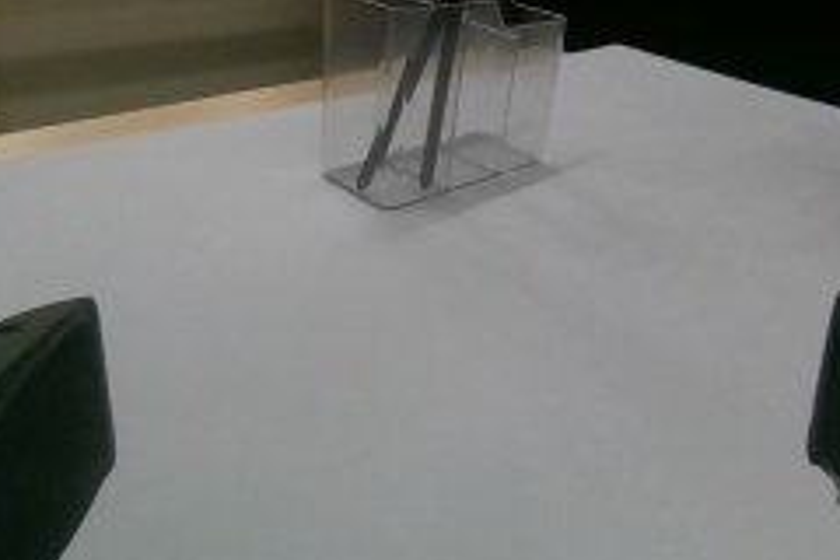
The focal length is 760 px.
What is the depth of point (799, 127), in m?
0.54
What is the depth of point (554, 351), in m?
0.29
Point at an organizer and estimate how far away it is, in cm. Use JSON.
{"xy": [439, 68], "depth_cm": 36.3}
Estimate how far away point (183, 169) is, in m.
0.41
